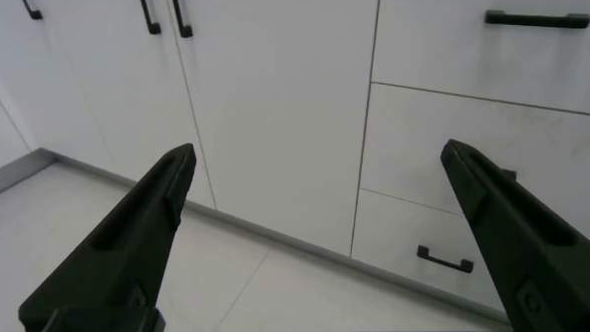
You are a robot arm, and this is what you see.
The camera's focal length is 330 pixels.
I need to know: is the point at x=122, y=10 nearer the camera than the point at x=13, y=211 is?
Yep.
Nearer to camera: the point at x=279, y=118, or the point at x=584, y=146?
point at x=584, y=146
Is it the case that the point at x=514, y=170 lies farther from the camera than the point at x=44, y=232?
Nope.
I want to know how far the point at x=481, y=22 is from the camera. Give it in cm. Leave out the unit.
41.8
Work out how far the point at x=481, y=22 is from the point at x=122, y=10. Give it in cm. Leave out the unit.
66.7
